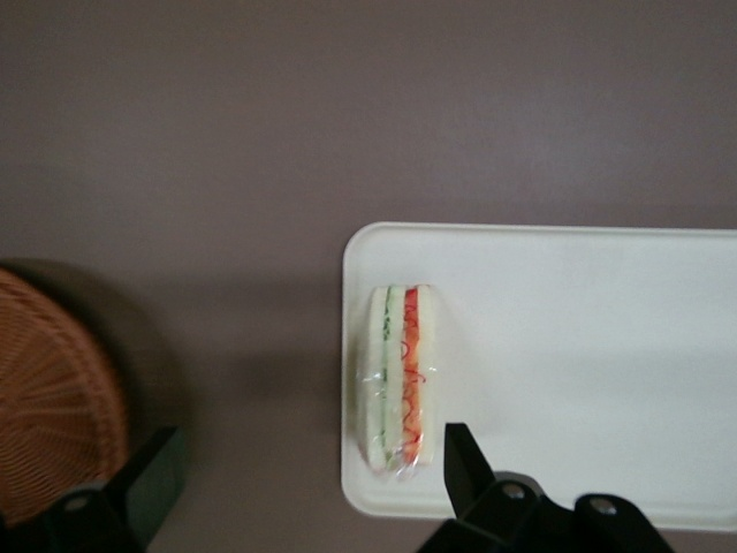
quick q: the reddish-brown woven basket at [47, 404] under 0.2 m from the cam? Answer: no
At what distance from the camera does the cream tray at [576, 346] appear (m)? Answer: 0.380 m
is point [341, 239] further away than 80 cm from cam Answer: no
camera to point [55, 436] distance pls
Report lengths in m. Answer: 0.401 m
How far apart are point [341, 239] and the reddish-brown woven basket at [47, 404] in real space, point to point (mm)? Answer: 302 mm
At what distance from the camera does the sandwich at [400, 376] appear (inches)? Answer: 13.1 in
